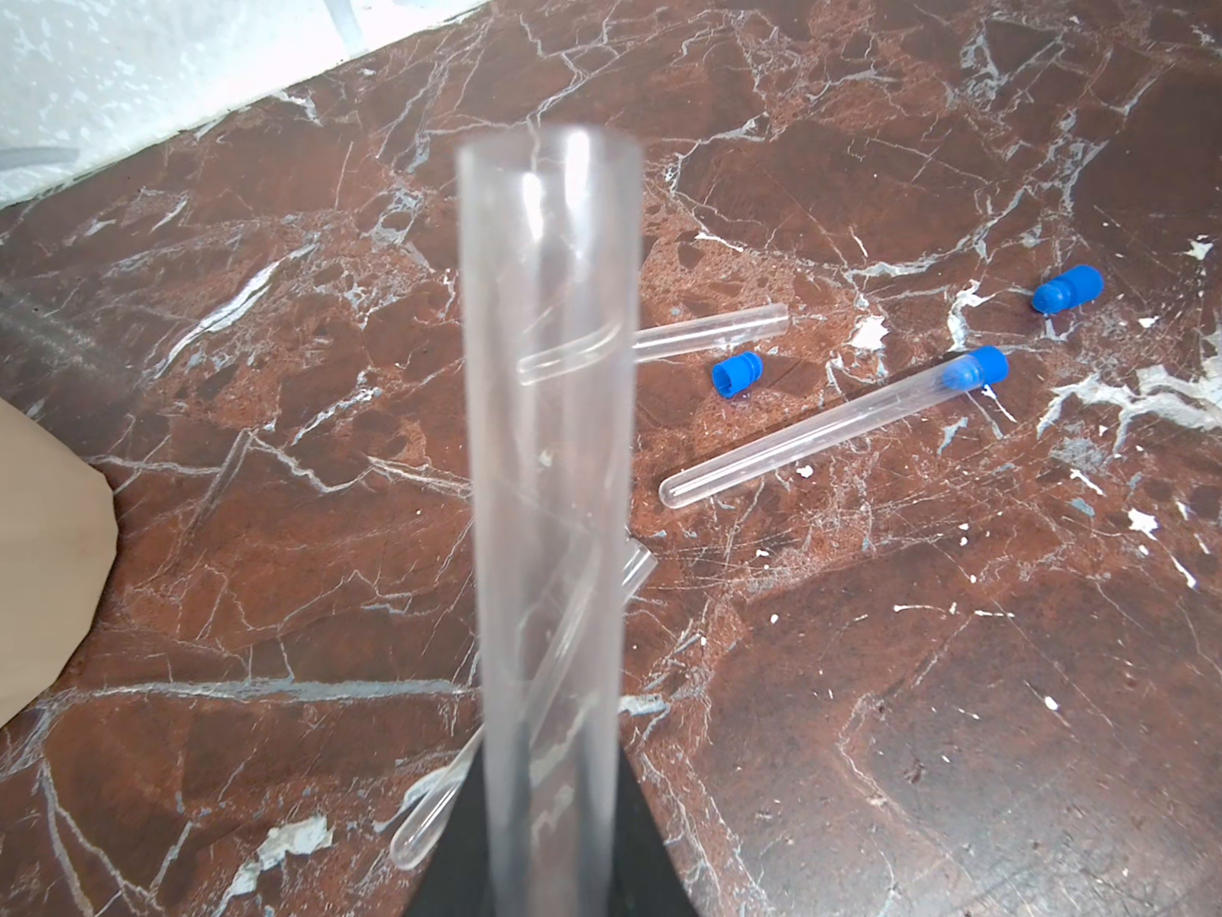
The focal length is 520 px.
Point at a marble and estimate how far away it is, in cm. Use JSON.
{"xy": [957, 689], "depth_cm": 19.6}
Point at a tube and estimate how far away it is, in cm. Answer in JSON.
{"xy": [972, 371], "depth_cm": 22.8}
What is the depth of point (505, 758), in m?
0.076
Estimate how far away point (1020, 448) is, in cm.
22.5
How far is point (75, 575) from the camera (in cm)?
24.4
